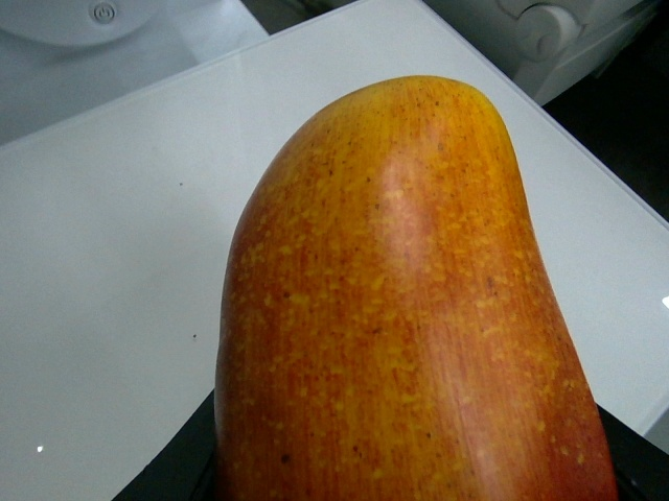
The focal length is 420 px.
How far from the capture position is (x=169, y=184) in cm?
22.1

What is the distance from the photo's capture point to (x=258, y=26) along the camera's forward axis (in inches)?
10.45

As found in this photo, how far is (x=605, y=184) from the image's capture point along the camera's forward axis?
0.792 feet

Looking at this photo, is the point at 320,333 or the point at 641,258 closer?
the point at 320,333

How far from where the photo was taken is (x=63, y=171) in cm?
21.4

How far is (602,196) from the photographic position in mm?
239

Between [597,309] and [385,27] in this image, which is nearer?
[597,309]

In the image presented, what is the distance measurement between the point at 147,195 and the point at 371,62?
0.158m

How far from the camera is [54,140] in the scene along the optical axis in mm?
220

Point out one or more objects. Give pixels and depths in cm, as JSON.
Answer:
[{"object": "dark red mango", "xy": [408, 303], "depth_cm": 5.7}]

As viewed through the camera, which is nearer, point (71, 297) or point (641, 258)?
point (71, 297)

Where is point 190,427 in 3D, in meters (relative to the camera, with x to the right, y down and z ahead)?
(-0.027, 0.029, 0.073)

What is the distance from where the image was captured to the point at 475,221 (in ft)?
0.209

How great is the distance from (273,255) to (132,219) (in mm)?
176

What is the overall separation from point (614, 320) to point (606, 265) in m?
0.031

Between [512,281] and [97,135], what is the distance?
0.238 m

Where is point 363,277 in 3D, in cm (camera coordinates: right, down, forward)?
(0.2, 0.2, 5.8)

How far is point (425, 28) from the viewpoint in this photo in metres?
0.278
